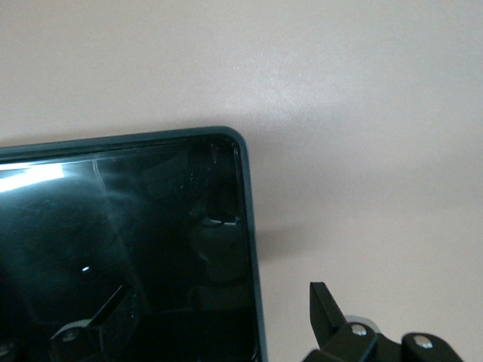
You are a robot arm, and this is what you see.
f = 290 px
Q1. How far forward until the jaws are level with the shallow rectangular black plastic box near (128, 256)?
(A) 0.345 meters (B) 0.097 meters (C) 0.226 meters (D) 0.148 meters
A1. (B) 0.097 meters

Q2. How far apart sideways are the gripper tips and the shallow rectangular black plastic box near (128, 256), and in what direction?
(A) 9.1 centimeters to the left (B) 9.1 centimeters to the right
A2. (A) 9.1 centimeters to the left

